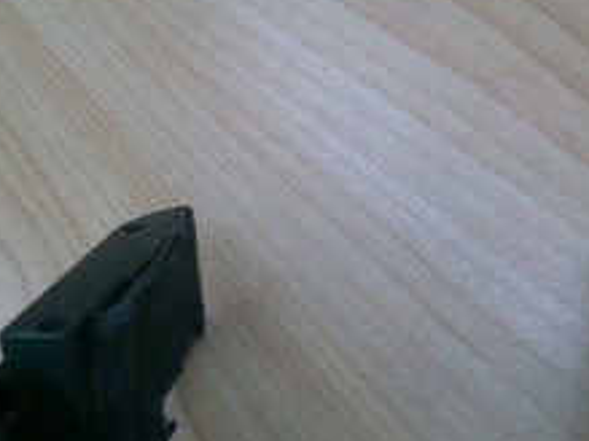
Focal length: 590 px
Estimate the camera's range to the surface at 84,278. 0.069 metres.
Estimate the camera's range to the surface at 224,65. 0.133 metres.
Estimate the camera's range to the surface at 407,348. 0.100 metres.
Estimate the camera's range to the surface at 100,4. 0.145 metres.
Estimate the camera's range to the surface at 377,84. 0.126 metres.
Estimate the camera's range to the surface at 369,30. 0.133 metres.
